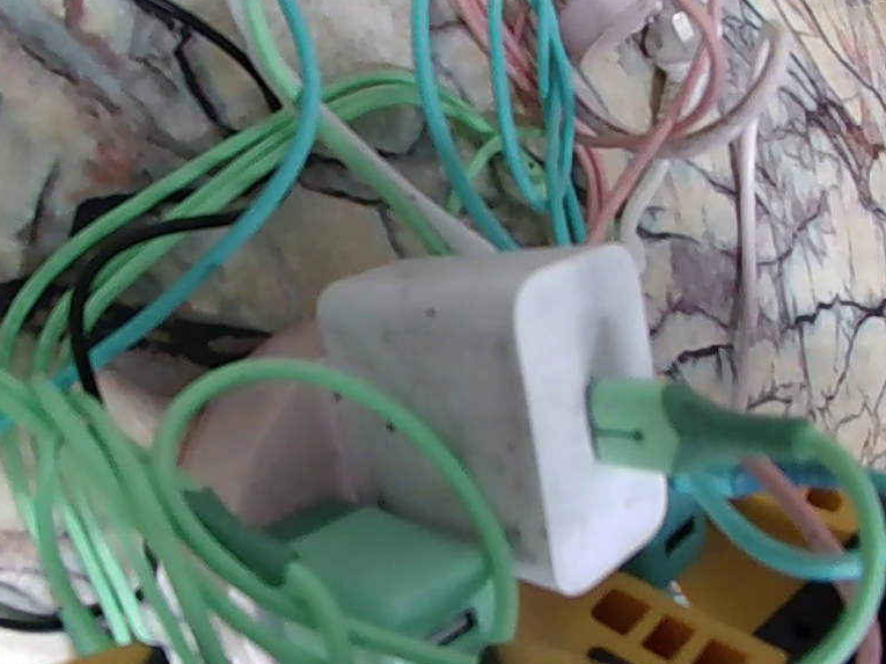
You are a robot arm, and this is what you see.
Operator: Which direction, right or left, takes the gripper closer to the white charger at pixel (495, 345)?
Robot: Right
Operator: to avoid bumping into the green adapter at pixel (392, 571), should the gripper go left or right?
Robot: Left
Operator: For moving the green adapter at pixel (392, 571) to the white charger at pixel (495, 345), state the direction in the image: up or down.
Robot: Up
